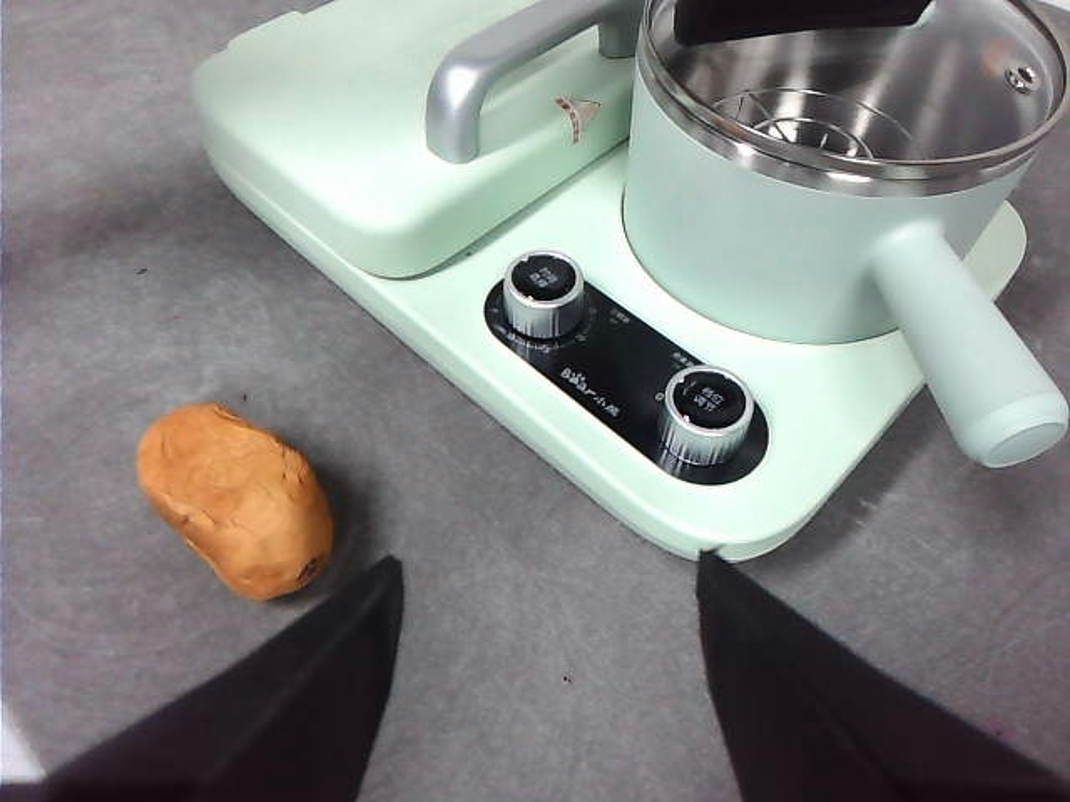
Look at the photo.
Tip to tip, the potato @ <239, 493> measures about 88 mm.
